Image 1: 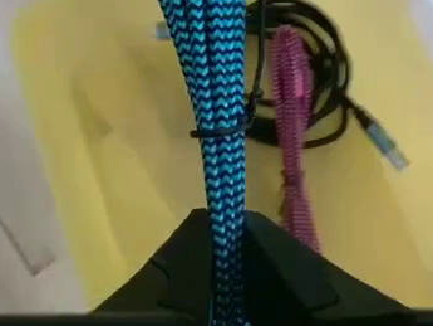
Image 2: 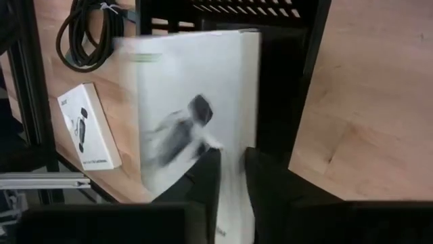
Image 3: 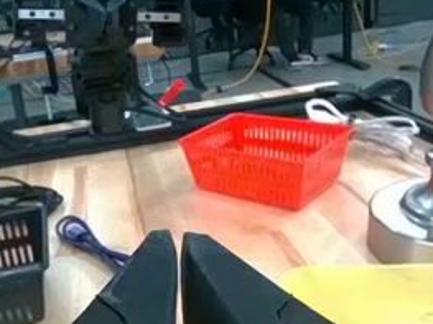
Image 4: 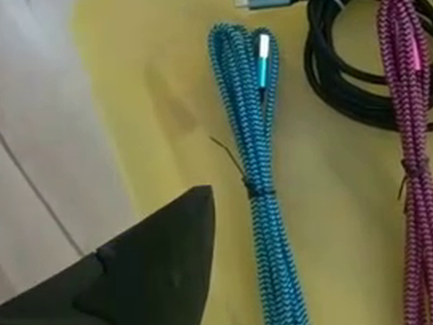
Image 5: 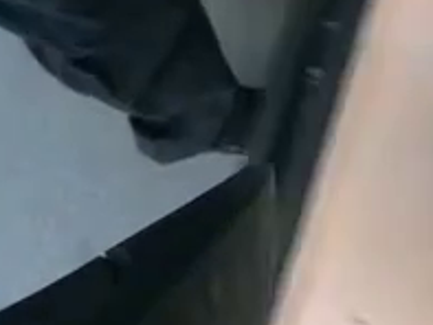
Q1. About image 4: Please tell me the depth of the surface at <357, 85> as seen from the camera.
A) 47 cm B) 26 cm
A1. B) 26 cm

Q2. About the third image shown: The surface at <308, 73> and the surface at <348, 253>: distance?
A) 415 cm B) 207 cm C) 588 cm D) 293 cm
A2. A) 415 cm

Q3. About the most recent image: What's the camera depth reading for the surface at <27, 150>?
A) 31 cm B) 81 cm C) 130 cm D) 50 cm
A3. C) 130 cm

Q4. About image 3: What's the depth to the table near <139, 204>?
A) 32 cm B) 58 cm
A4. B) 58 cm

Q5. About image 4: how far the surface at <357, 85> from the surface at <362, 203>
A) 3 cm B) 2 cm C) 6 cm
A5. C) 6 cm

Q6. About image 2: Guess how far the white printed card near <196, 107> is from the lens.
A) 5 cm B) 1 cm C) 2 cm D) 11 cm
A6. D) 11 cm

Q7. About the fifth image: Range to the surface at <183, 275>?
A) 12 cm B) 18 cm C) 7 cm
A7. C) 7 cm

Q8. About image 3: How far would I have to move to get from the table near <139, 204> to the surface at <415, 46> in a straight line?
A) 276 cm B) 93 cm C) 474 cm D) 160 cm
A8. C) 474 cm

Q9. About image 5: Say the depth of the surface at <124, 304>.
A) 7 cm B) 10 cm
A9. A) 7 cm

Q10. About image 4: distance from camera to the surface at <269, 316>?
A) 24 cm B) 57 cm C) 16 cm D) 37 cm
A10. A) 24 cm

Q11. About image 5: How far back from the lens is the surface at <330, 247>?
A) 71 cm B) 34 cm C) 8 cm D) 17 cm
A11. D) 17 cm

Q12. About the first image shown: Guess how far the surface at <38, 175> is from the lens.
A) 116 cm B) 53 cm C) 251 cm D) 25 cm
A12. D) 25 cm

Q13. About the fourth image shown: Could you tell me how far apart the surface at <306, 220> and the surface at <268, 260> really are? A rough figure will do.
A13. 3 cm

